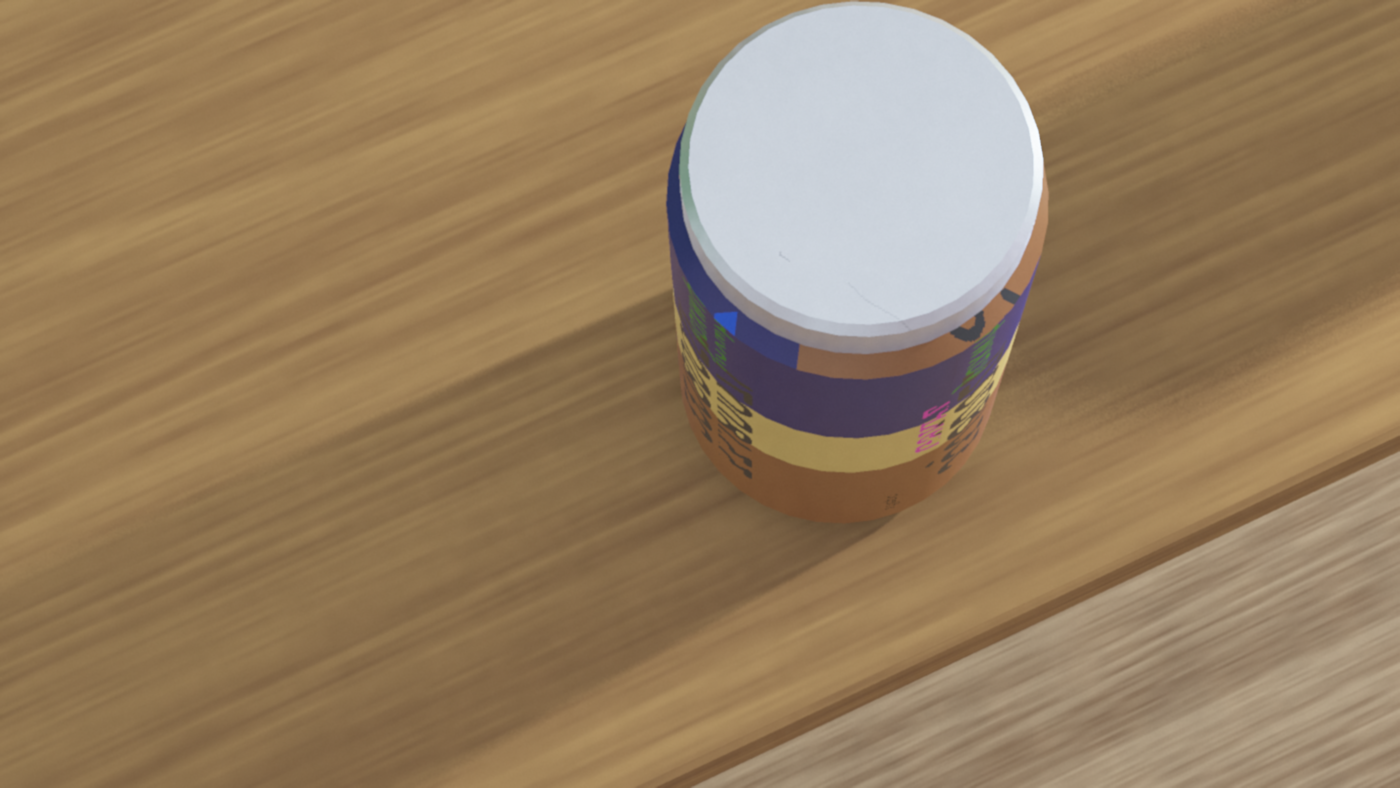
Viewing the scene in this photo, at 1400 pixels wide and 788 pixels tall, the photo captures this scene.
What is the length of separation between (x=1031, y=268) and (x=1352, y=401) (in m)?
0.161

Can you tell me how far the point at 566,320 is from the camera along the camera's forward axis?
0.664 meters

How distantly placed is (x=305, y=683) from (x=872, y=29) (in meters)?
0.232

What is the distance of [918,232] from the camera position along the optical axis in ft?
1.687

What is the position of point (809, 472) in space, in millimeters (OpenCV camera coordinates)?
(27, 19, 598)

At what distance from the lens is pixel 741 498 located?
2.126 feet

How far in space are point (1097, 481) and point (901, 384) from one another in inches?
5.23

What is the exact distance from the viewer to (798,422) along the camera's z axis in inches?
22.11

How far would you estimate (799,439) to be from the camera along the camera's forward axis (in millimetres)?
574

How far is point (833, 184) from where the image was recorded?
20.39 inches

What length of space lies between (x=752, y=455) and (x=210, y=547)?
0.149 m

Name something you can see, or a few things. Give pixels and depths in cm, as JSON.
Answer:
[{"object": "jar", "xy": [851, 256], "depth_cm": 51.3}]

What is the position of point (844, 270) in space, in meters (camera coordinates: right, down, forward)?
(0.030, -0.026, 0.512)

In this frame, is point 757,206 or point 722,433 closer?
point 757,206

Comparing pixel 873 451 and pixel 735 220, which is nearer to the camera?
pixel 735 220

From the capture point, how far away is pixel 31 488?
2.139 feet

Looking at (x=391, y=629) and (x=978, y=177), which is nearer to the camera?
(x=978, y=177)

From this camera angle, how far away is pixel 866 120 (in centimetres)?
52.2
